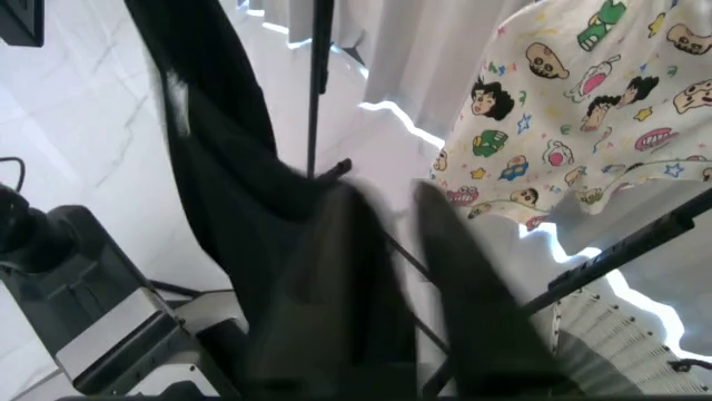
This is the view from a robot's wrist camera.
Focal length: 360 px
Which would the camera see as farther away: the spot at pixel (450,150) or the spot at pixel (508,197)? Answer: The spot at pixel (508,197) is further.
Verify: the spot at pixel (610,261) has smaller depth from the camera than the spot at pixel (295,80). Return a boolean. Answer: true
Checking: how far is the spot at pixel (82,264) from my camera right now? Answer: Looks like 55.1 centimeters.
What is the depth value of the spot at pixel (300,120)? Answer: Around 143.4 centimeters.
